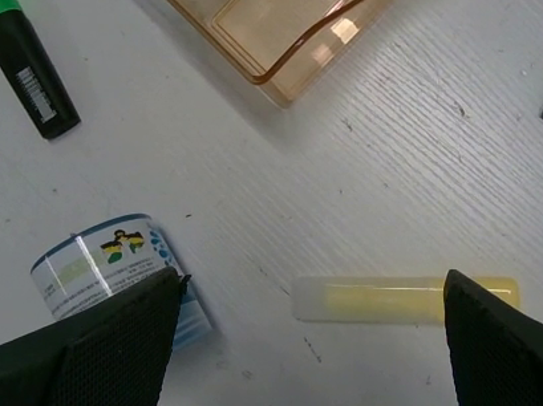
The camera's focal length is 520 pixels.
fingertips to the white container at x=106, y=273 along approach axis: 5 centimeters
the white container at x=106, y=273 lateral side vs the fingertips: left
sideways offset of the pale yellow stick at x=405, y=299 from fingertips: right 5 centimeters
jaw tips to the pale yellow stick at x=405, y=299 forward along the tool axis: 6 centimeters
